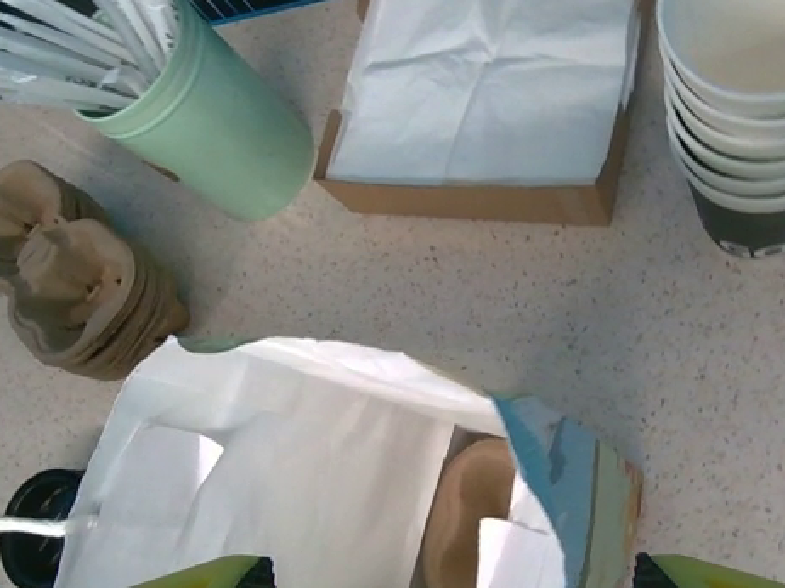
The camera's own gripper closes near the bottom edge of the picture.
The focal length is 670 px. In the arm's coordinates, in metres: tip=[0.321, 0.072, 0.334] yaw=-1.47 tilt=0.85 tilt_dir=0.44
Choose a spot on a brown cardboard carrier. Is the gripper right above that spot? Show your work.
Brown cardboard carrier: at (585, 204)
Spot straight below the gripper: (653, 567)
Offset right in the picture ≈ -0.015 m
Offset up in the picture ≈ 0.218 m
Picture right, in the arm's axes = (cos(yaw), sin(yaw)) = (cos(-1.47), sin(-1.47)) = (0.101, -0.995)
Picture up, in the arm's axes = (-sin(yaw), cos(yaw)) = (0.995, 0.101)
Move = offset right · picture right + offset up · picture up = -0.015 · (0.101, -0.995) + 0.218 · (0.995, 0.101) = (0.215, 0.037) m
Goal = tip + move = (0.321, 0.072) + (0.215, 0.037) = (0.536, 0.109) m
Distance to move = √(0.215² + 0.037²) = 0.218 m
Lined up (within 0.02 m)? 0.218 ≥ 0.02, so no
